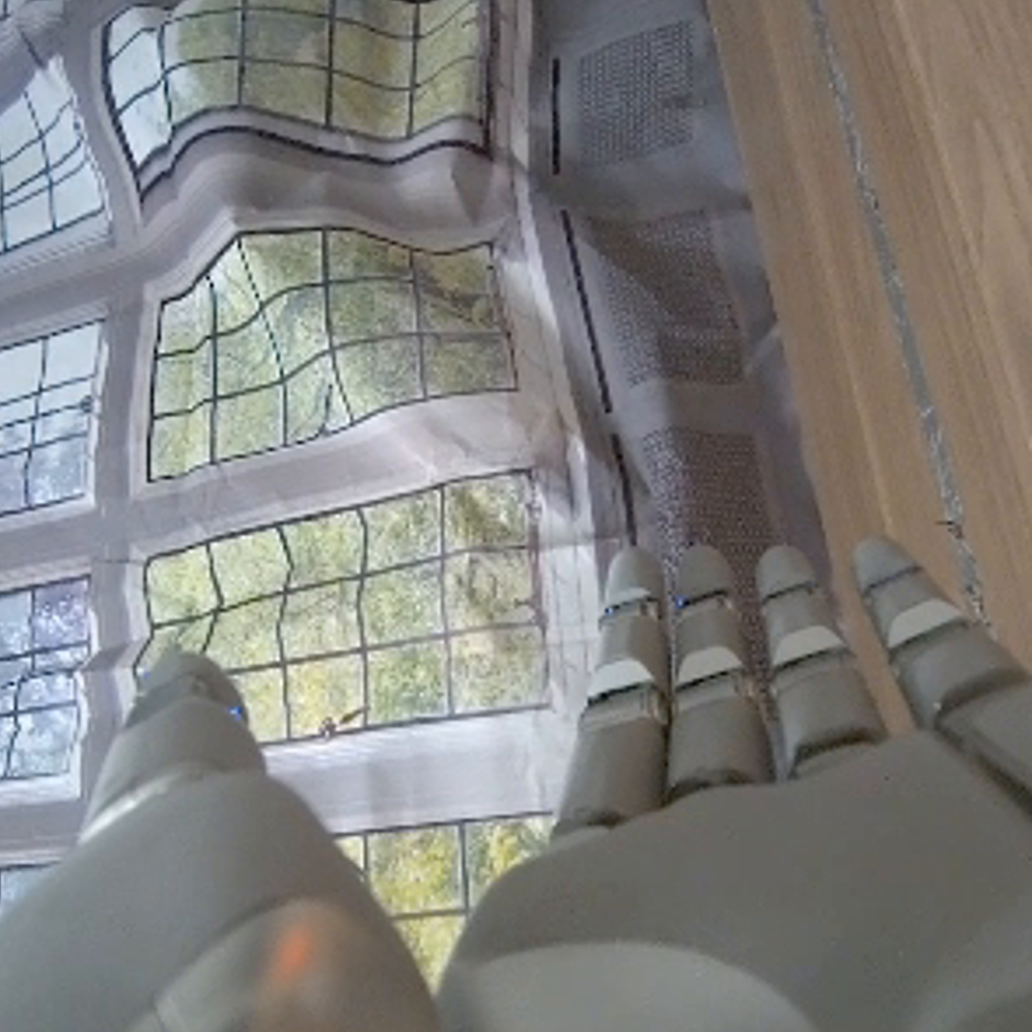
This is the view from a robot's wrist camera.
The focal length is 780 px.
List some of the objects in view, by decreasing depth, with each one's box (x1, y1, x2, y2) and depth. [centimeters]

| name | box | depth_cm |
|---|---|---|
| grey perforated panel | [577, 21, 696, 168] | 70.3 |
| grey perforated panel | [584, 213, 745, 385] | 62.8 |
| grey perforated panel | [637, 430, 777, 661] | 57.1 |

